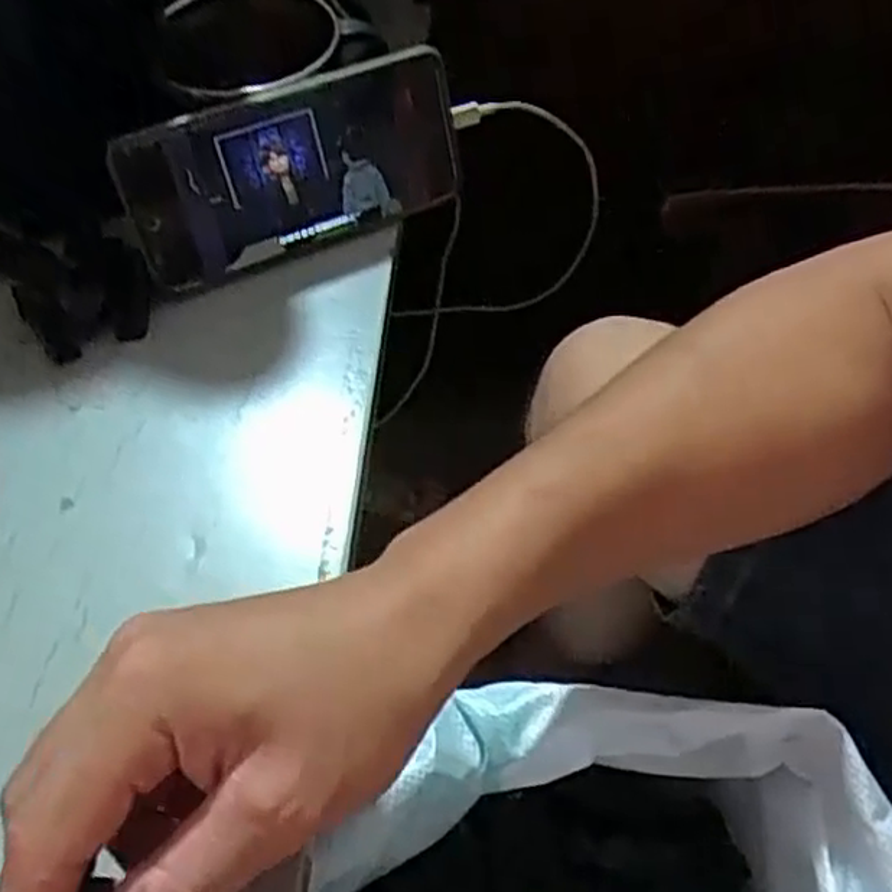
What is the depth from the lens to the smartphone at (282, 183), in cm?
43.1
